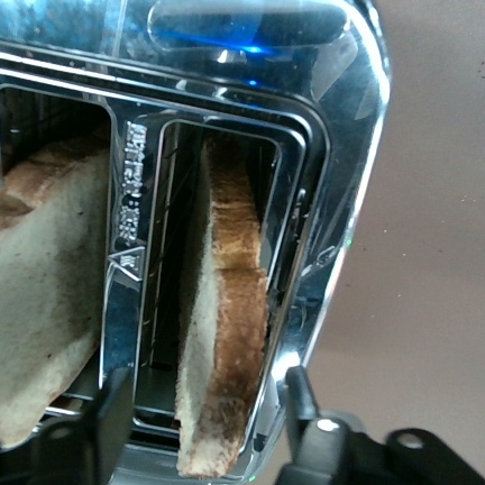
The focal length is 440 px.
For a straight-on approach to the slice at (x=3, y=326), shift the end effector 0.06 m left and 0.03 m up.
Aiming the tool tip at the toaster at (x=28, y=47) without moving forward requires 0.05 m left and 0.11 m up.
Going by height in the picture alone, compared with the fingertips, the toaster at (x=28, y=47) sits higher.
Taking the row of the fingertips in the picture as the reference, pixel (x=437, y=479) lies below it.
